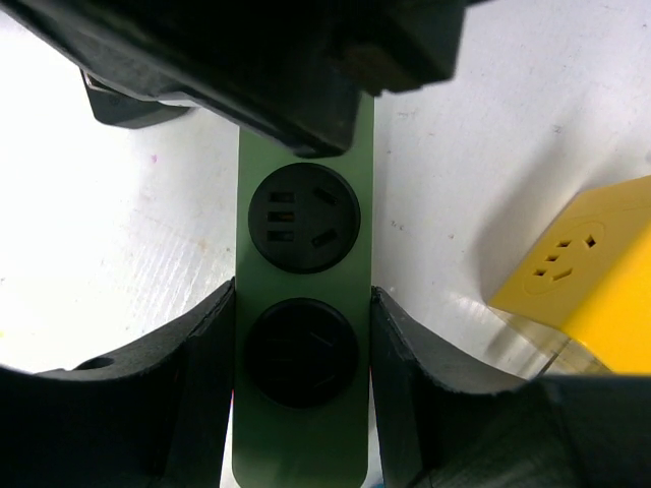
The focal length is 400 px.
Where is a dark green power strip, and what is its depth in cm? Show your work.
Pixel: (295, 444)
Edges: (236, 291), (370, 294)
Size in pixels = sqrt((370 - 236)**2 + (294 - 291)**2) = 134 px
True size ~ 4.4 cm
Depth = focal length * true size / size in pixels = 400 * 4.4 / 134 = 13.1 cm
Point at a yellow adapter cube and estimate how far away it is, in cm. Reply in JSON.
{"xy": [582, 284], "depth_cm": 10.9}
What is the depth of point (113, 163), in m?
0.165
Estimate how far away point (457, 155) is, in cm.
15.9
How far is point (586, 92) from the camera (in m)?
0.158
